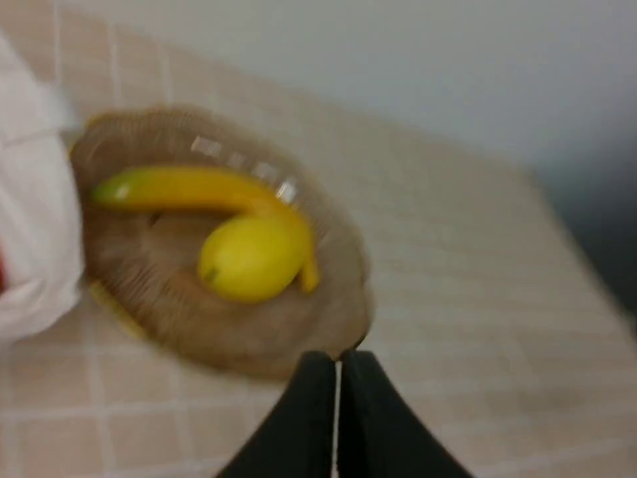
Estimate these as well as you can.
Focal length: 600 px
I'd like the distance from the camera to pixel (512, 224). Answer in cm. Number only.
77.6

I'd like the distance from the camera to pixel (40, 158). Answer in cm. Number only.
26.8

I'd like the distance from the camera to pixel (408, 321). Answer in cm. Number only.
53.8

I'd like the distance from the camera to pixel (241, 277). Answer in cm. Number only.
40.1

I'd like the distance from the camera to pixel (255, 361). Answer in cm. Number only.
39.7

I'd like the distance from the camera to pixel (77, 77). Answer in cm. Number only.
45.9

